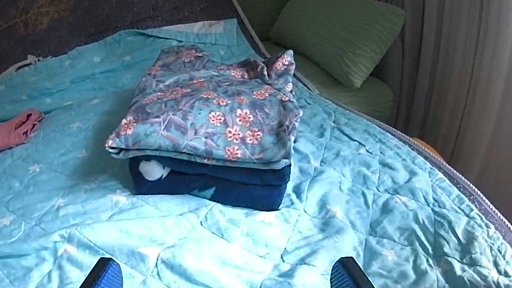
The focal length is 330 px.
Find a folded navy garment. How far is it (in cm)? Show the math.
Position in the image: (219, 186)
Opposite edges: (132, 178), (286, 188)
Span in the image = sqrt((286 - 132)^2 + (188 - 178)^2) = 154 px
Actual span ≈ 17.6 cm
Depth = focal length * actual span / span in the image = 330 * 17.6 / 154 = 37.7 cm
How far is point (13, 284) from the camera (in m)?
0.26
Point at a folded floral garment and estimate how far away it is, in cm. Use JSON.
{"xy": [209, 119], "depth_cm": 33.6}
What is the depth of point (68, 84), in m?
0.83
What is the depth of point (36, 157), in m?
0.49
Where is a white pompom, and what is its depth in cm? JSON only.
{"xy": [151, 170], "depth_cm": 35.2}
